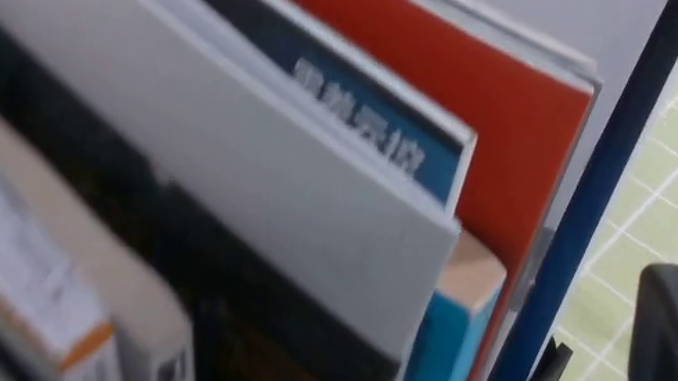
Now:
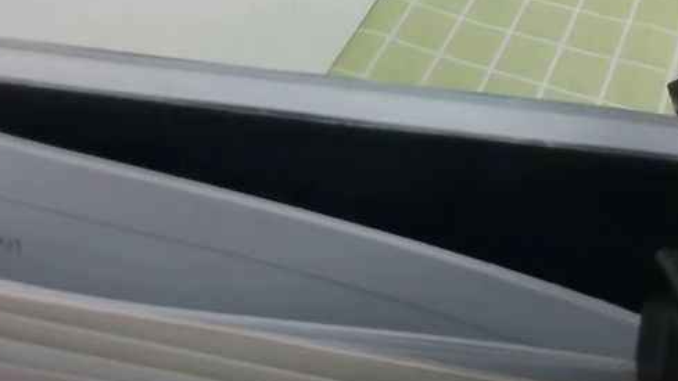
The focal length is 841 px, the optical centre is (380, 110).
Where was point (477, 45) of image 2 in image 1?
hidden
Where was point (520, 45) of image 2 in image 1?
hidden
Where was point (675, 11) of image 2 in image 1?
out of view
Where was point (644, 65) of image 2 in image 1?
out of view
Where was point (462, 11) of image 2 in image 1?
out of view
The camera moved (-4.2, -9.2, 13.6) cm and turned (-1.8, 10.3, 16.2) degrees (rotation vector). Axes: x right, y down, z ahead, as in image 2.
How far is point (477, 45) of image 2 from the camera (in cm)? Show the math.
In image 1: hidden, so can't triangulate
Estimated depth ≈ 68.3 cm
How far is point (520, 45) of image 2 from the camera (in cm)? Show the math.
In image 1: hidden, so can't triangulate
Estimated depth ≈ 68.5 cm
